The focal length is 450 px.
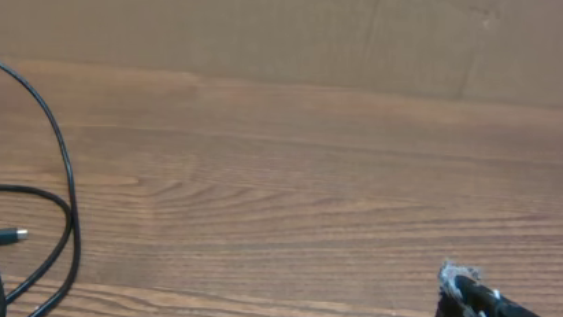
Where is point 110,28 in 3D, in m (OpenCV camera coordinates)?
(-0.230, -0.175, 0.568)

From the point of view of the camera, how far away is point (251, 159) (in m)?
0.443

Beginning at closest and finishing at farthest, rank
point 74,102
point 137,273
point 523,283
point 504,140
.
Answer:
point 137,273 < point 523,283 < point 74,102 < point 504,140

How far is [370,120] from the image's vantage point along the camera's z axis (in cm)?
55.6

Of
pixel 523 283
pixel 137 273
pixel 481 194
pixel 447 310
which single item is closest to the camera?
pixel 447 310

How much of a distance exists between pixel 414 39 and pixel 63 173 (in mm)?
467

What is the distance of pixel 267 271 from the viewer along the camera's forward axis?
1.069 feet

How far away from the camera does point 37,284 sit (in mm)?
279

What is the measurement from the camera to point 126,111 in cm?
49.1

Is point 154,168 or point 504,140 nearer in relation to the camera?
point 154,168

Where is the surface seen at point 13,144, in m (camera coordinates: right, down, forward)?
(-0.261, -0.013, 0.405)

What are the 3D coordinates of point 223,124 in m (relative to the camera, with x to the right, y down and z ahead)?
(-0.066, -0.039, 0.498)

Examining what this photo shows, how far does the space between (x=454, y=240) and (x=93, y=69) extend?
475 mm

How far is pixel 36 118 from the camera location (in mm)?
449

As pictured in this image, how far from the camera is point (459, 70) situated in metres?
0.635

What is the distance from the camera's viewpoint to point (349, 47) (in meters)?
0.607

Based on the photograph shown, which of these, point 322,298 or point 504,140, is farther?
point 504,140

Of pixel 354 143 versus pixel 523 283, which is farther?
pixel 354 143

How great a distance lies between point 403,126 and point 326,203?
199 millimetres

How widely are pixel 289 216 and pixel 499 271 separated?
0.539 ft

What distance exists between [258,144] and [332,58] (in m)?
0.209

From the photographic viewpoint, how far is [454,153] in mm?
517

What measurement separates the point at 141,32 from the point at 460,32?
0.423 metres
